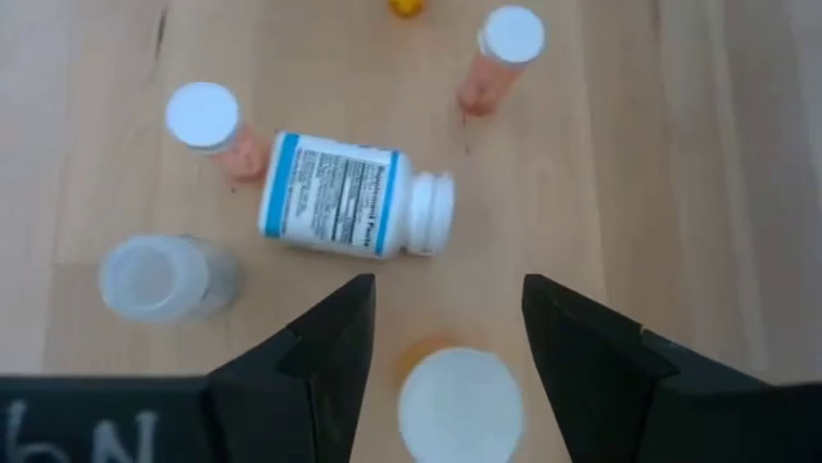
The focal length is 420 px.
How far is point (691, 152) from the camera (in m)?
0.245
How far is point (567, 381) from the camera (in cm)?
8.4
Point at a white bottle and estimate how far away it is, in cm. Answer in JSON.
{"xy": [349, 205], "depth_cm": 18.0}
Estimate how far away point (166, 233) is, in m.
0.207
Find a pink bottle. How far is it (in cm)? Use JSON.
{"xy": [203, 117], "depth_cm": 15.7}
